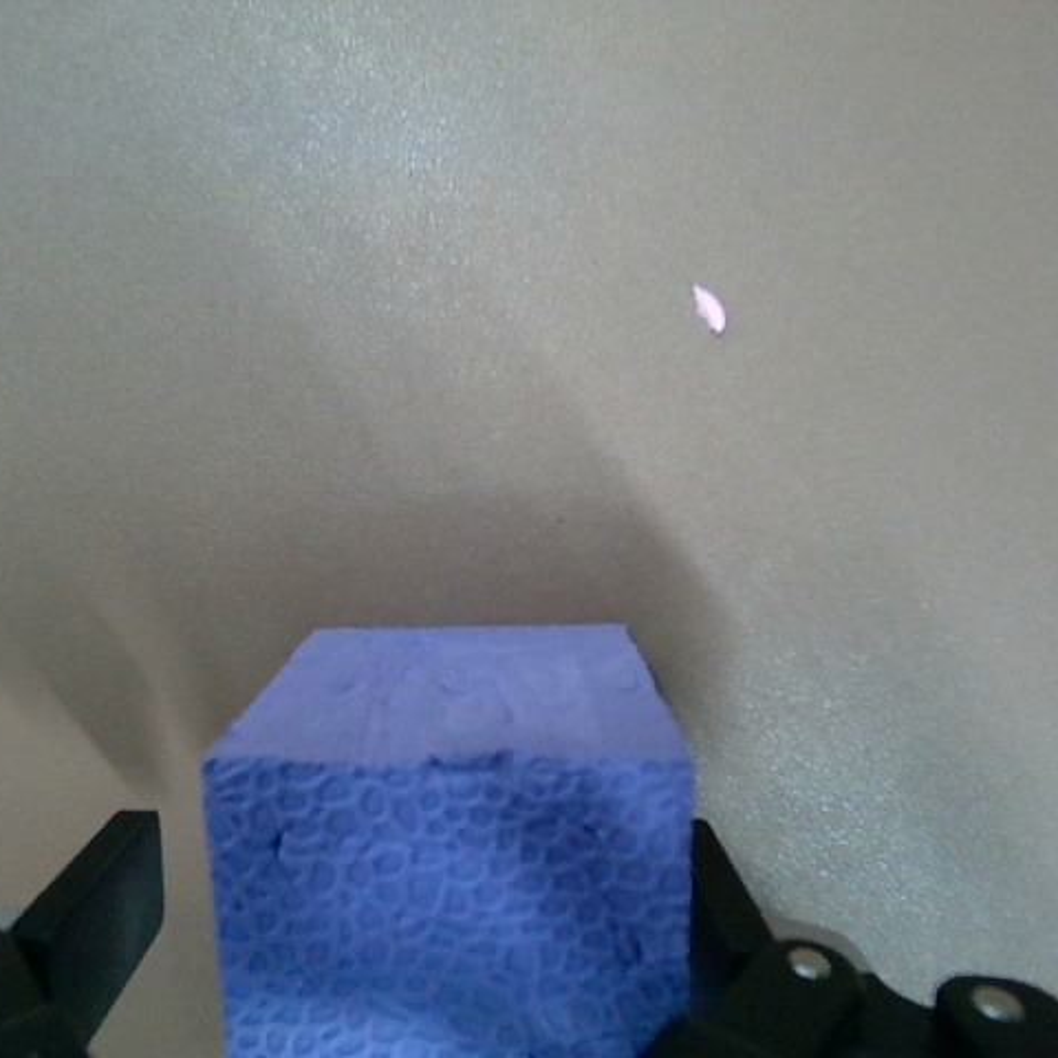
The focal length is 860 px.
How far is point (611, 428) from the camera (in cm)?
15.3
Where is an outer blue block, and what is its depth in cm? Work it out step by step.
Pixel: (448, 810)
Edges: (210, 841), (688, 841)
Apparent span = 688 - 210 = 478 px
Real span ~ 5.7 cm
Depth = focal length * real span / apparent span = 860 * 5.7 / 478 = 10.3 cm
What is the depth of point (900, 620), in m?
0.155
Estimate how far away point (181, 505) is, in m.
0.161
